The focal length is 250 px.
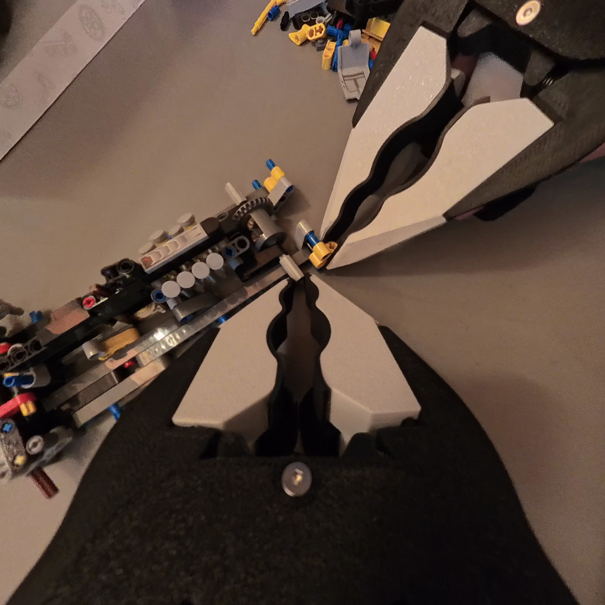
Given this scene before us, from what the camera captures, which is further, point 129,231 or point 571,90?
point 129,231

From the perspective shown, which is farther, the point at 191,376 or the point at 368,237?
the point at 368,237

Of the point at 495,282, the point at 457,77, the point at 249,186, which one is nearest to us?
the point at 457,77

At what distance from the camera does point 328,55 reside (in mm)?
199

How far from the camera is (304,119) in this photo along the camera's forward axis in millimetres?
192

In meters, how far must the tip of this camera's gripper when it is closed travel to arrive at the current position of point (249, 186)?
0.08

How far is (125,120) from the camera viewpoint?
0.651 feet

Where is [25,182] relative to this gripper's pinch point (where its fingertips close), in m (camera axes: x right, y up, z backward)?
(-0.203, 0.074, -0.033)

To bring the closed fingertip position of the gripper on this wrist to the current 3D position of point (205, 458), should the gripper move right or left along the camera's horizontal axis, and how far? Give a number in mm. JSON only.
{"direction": "left", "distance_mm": 22}

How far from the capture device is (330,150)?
183 millimetres

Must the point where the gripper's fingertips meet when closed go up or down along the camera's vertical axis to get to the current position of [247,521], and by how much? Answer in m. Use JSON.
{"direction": "down", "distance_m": 0.053}

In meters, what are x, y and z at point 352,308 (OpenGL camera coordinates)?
(0.021, -0.003, -0.106)

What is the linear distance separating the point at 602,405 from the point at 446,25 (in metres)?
0.19

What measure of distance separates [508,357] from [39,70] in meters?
0.38

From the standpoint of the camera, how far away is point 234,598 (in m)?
0.04

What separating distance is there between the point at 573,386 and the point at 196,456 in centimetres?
18.4

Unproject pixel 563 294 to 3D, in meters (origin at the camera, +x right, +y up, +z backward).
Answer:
(0.152, 0.005, -0.148)

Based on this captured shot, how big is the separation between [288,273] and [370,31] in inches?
8.09

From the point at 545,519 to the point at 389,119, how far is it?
0.20m

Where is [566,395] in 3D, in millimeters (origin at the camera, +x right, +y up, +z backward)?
(138, -49, -133)

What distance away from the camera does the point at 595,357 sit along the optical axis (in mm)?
138

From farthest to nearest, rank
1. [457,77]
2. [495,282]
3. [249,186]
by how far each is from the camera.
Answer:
1. [249,186]
2. [495,282]
3. [457,77]

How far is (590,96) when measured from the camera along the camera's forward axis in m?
0.08

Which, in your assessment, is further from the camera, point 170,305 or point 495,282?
point 495,282

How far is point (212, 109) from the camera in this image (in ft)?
0.65

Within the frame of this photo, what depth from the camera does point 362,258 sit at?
13.7 cm

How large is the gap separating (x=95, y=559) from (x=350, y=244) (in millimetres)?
128
